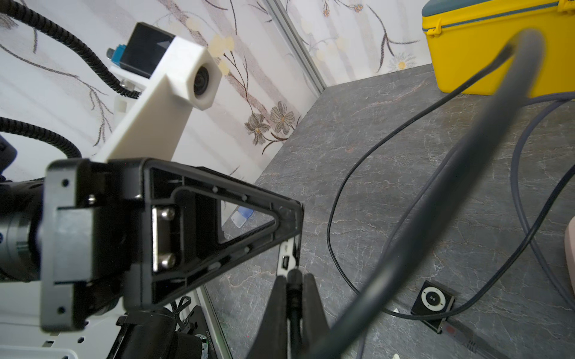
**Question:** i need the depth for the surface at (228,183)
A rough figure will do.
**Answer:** 11 cm.

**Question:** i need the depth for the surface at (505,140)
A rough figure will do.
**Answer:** 29 cm.

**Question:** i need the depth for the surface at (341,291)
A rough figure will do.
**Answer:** 30 cm.

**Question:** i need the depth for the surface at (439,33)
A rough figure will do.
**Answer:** 32 cm.

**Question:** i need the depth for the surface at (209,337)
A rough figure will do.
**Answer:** 38 cm.

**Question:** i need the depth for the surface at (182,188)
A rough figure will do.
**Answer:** 10 cm.

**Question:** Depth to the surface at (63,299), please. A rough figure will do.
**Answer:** 8 cm.

